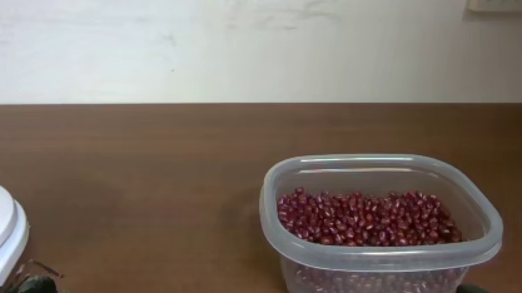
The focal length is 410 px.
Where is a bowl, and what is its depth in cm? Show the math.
Pixel: (354, 278)
Endpoints: (264, 232), (502, 232)
Size in the image = 502 - 264 = 238 px
Actual size ~ 15.4 cm
Distance = focal length * actual size / size in the image = 410 * 15.4 / 238 = 26.5 cm
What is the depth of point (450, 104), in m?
0.63
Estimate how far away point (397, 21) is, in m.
0.57
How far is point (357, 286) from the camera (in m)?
0.27
